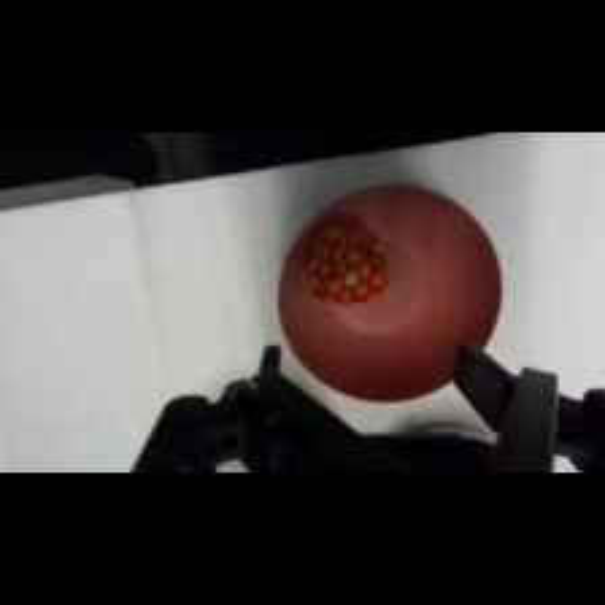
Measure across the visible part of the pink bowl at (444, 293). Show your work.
Actual size ≈ 17.4 cm
Edge pixels: (315, 373), (465, 210)
Size in pixels = √((465 - 315)² + (373 - 210)²) = 222 px
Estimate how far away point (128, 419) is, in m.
0.351
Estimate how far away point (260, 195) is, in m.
0.303
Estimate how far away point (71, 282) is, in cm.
32.6
